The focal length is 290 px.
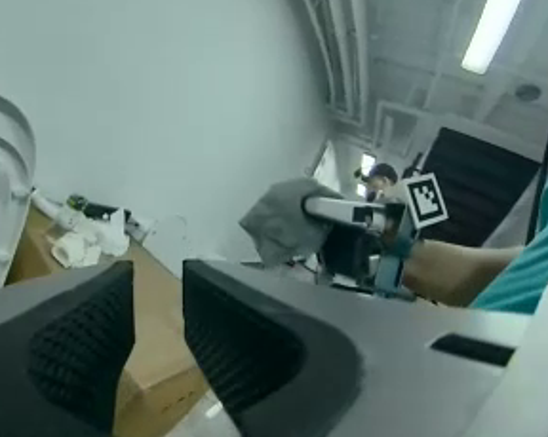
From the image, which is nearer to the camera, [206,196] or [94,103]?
[94,103]

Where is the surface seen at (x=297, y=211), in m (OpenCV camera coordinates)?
(0.031, -0.008, 0.396)

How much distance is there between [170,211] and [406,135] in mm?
3405

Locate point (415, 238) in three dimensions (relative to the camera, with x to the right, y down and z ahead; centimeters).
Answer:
(17.5, 3.0, 38.0)

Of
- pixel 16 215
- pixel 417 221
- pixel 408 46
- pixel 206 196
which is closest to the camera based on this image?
pixel 417 221

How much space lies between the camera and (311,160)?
150.54 inches

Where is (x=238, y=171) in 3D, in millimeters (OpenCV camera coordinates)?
(-256, -346, 2193)

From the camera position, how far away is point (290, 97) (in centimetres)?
243.1

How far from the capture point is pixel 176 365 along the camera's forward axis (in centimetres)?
66.6

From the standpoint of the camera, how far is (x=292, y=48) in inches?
82.42

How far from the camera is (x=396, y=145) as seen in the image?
4293mm

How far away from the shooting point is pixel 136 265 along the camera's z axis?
1.019 m

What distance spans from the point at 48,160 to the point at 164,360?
0.793 meters

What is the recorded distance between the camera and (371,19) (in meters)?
2.185

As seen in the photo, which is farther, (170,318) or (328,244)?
(170,318)

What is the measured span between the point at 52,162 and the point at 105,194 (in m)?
0.334

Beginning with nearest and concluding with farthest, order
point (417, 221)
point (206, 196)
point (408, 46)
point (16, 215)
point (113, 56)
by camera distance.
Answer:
point (417, 221)
point (16, 215)
point (113, 56)
point (206, 196)
point (408, 46)

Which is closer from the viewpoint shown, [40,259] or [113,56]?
[40,259]

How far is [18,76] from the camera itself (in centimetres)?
56.8

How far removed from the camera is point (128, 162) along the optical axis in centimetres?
118.1

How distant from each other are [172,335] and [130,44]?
1050mm

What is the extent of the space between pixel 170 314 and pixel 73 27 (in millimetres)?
1021

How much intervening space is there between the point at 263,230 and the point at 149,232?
0.997 metres
